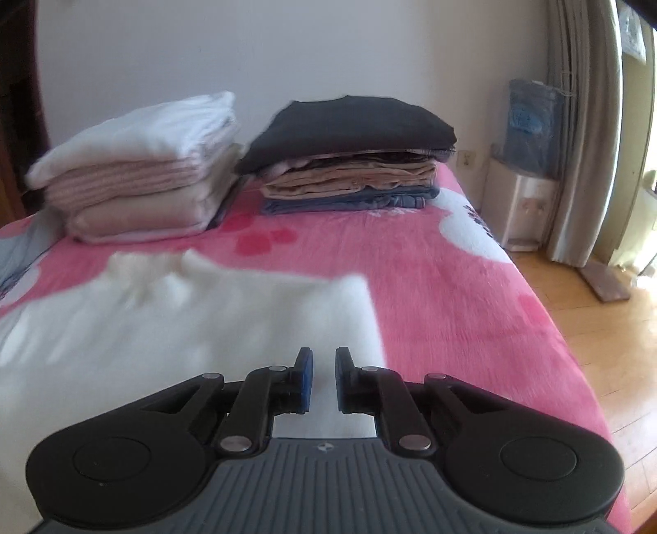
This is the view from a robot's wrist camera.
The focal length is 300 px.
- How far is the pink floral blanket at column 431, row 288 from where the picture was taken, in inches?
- It's roughly 10.3 inches from the lens.
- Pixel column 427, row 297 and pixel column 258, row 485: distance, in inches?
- 9.1 inches
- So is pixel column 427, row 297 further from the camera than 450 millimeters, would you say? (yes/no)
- no
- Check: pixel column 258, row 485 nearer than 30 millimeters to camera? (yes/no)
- no
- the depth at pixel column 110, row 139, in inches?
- That's 10.7 inches.
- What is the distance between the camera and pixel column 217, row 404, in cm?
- Close to 8.0 centimeters.
